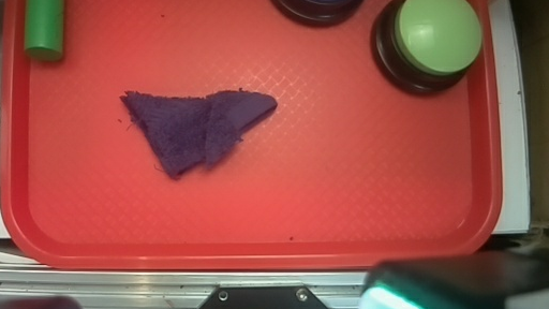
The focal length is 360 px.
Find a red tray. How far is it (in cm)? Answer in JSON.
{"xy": [249, 219], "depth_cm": 30.9}
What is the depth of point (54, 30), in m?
0.294
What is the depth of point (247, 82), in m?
0.313
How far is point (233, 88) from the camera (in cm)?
31.2
